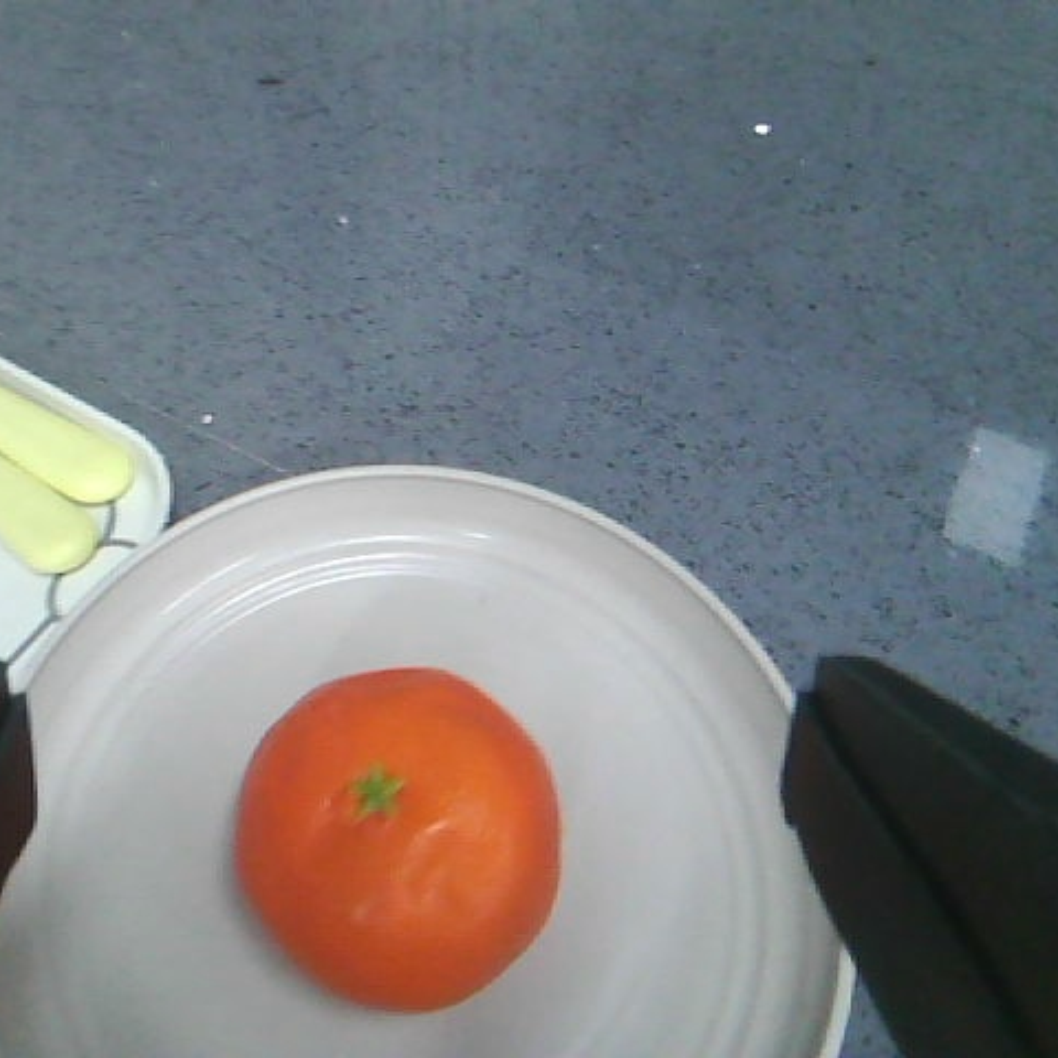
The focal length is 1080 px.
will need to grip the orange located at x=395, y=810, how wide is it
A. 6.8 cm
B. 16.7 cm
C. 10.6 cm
A.
